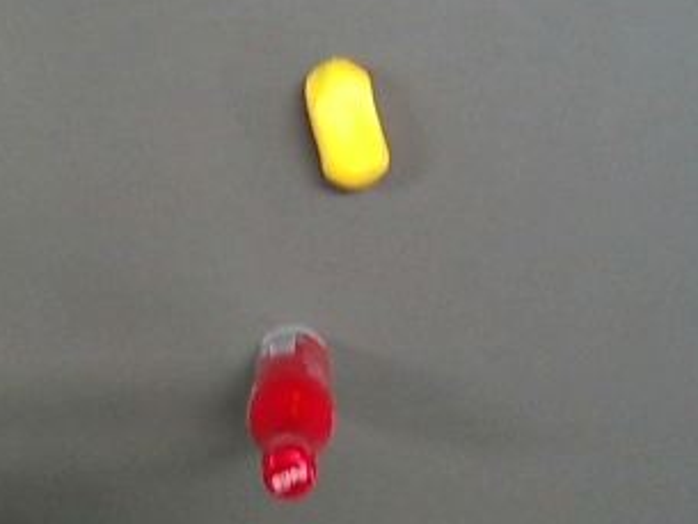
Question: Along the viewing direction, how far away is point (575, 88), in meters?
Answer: 0.609 meters

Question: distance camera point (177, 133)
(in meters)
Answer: 0.594 meters

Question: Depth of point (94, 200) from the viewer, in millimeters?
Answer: 599 millimeters

